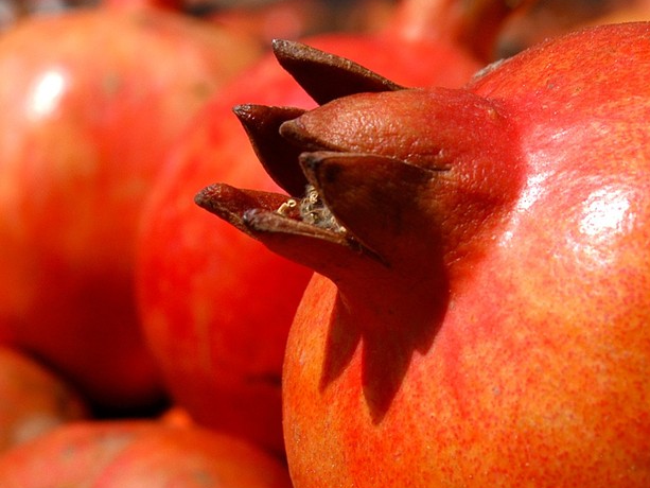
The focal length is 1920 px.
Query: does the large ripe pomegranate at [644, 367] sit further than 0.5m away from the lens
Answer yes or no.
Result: no
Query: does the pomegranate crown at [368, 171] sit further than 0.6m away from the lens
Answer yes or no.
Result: no
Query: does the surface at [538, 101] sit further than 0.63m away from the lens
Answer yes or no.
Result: no
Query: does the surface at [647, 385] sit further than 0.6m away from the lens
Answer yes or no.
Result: no
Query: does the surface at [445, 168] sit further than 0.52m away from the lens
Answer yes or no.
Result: no
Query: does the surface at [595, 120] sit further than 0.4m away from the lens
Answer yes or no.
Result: no
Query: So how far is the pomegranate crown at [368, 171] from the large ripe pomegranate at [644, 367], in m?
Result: Best guess: 0.045m.
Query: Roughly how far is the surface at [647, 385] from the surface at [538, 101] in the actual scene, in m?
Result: 0.048m or so.
